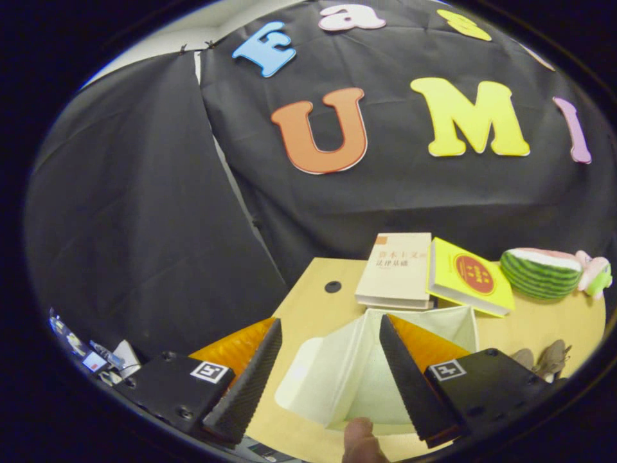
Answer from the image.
> Nearer to camera: the pale storage box at (355, 373), or the black cloth wall at (156, 212)?
The pale storage box
> Give the depth of the wooden table at (310, 308) relative to the camera. (Unit: millimeters)
Roughly 588 mm
> Report the depth value at the books at (397, 270). (Unit: millimeters)
Roughly 460 mm
> What's the camera's distance to point (317, 248) (millimeters)?
Roughly 883 mm
